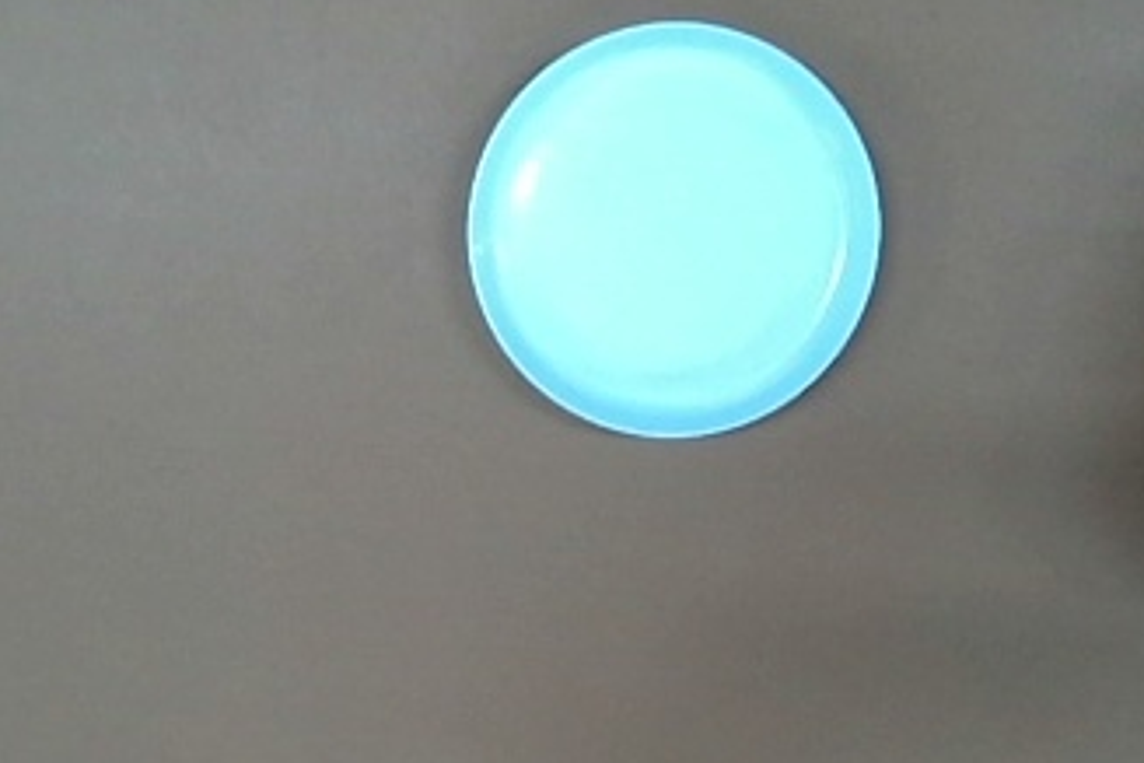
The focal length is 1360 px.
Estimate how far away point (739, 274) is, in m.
0.63
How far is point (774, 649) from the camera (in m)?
0.66
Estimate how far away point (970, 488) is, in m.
0.64
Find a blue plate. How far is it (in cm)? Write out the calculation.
Location: (673, 211)
Endpoints: (675, 22), (675, 435)
Size in the image = 435 - 22 = 413 px
Real size: about 18.5 cm
Distance from the camera = focal length * real size / size in the image = 1360 * 18.5 / 413 = 60.9 cm
